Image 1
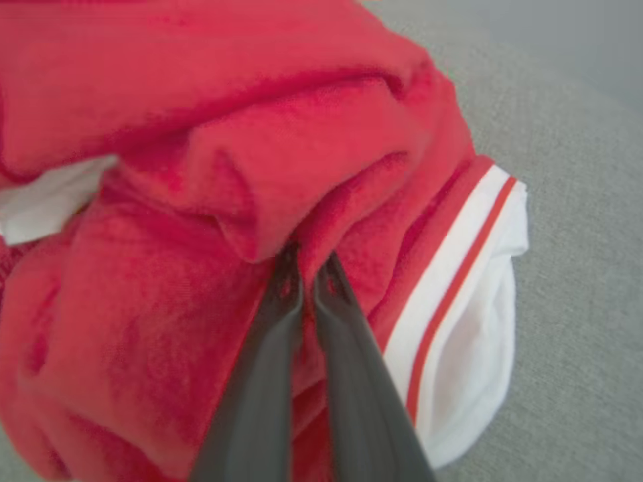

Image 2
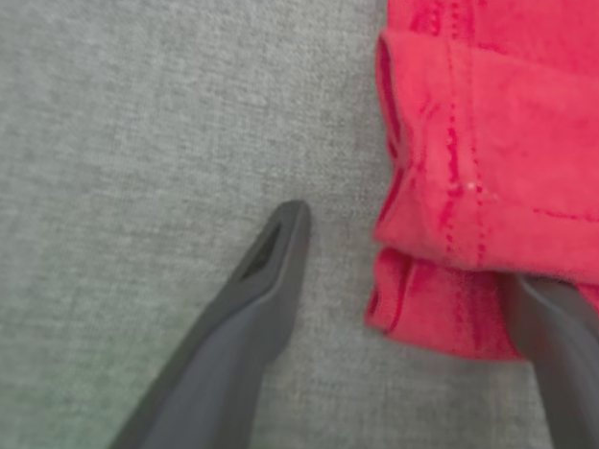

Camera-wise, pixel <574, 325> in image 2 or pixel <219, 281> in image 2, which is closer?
pixel <574, 325> in image 2
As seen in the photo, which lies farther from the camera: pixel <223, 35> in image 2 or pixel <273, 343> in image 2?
pixel <223, 35> in image 2
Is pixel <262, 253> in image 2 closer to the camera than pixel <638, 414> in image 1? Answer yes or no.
yes
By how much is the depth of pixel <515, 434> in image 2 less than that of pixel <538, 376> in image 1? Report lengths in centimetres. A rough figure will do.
6
